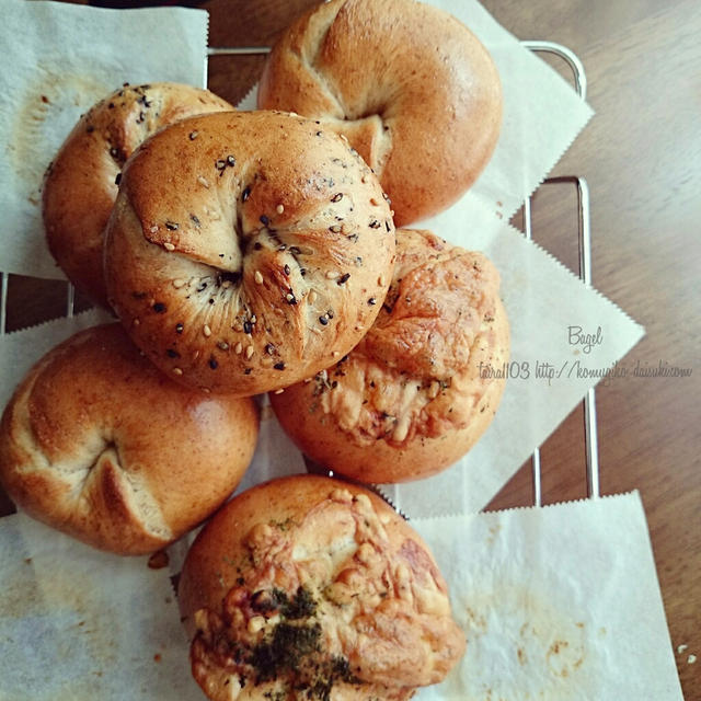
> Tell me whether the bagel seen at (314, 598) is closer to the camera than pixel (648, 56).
yes
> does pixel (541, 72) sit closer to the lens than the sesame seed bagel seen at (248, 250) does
no
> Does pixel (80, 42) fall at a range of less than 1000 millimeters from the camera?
yes
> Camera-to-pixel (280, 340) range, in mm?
about 367 millimeters
